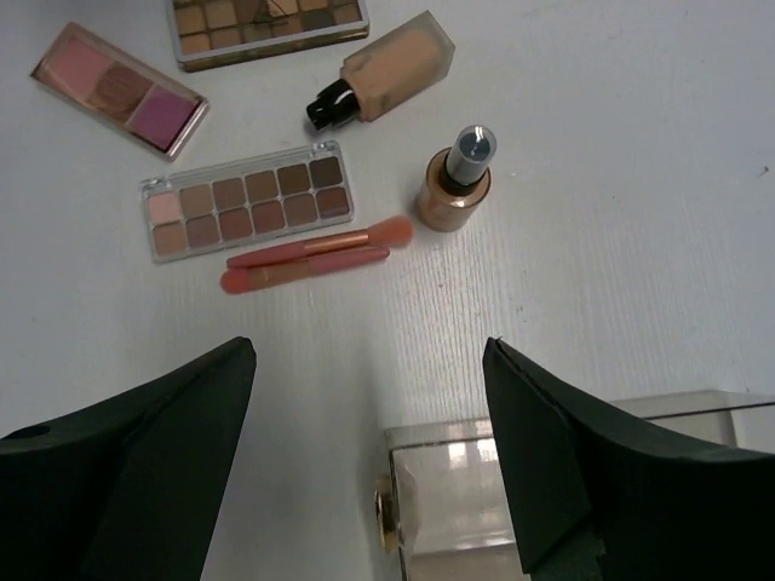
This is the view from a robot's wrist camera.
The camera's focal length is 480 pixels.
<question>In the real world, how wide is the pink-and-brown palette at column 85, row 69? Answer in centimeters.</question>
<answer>About 4.5cm</answer>
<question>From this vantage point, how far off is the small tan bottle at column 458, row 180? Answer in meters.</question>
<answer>About 0.241m</answer>
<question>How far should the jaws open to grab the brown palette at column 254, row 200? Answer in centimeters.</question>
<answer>About 5.4cm</answer>
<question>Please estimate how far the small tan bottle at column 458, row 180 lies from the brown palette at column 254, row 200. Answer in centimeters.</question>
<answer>About 13.4cm</answer>
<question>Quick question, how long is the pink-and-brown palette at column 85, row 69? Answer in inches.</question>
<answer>About 4.3in</answer>
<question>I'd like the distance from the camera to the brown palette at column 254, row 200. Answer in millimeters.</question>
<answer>About 301mm</answer>
